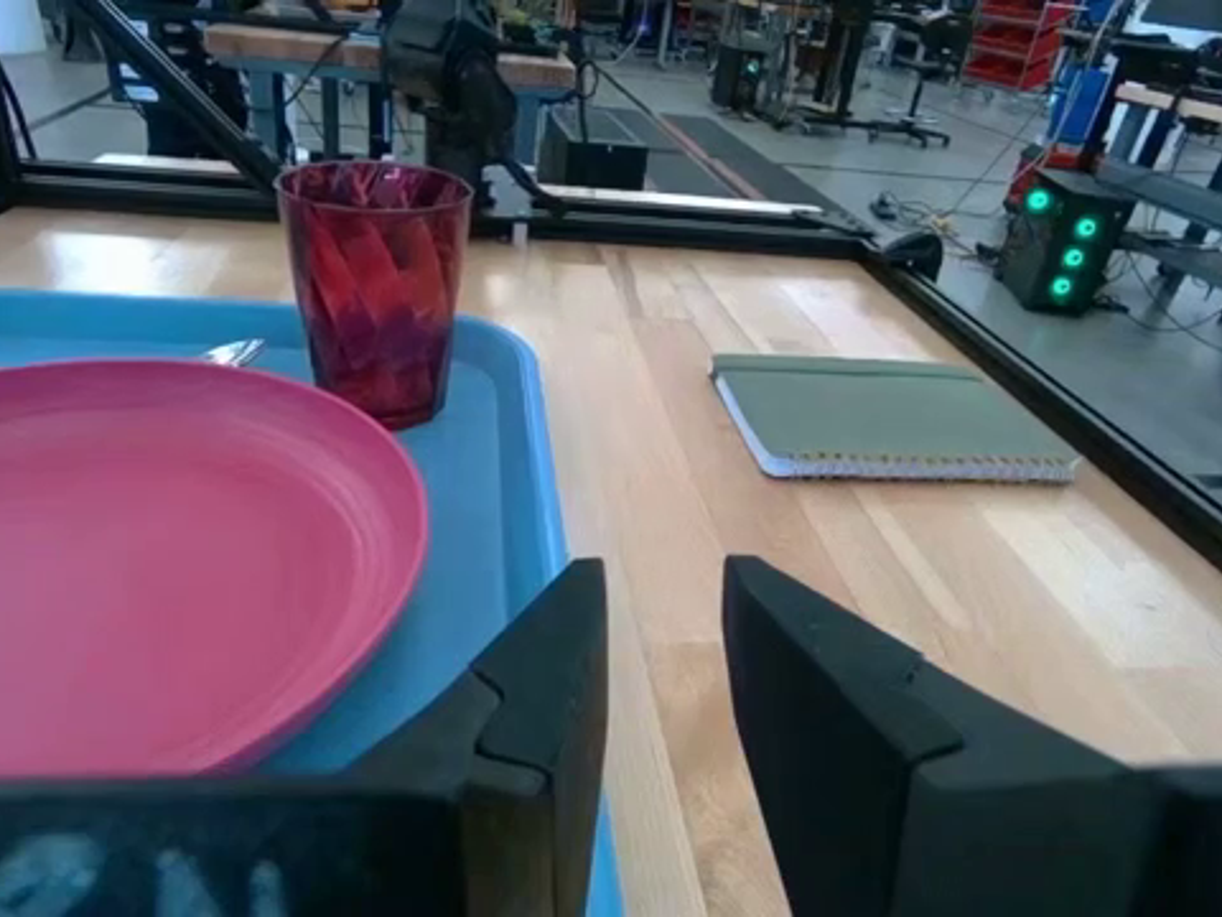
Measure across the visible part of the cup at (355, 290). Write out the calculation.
Physical size: about 7.1 cm
Edges: (296, 283), (453, 303)
Apparent size = sqrt((453 - 296)^2 + (303 - 283)^2) = 158 px
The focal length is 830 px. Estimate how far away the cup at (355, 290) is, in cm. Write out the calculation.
Distance from the camera = focal length * physical size / apparent size = 830 * 7.1 / 158 = 37.3 cm
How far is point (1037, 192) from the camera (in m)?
3.328
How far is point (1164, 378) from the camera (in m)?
2.890
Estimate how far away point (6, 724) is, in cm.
23.8
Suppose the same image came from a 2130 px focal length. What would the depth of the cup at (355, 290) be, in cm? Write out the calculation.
Distance from the camera = focal length * physical size / apparent size = 2130 * 7.1 / 158 = 95.7 cm
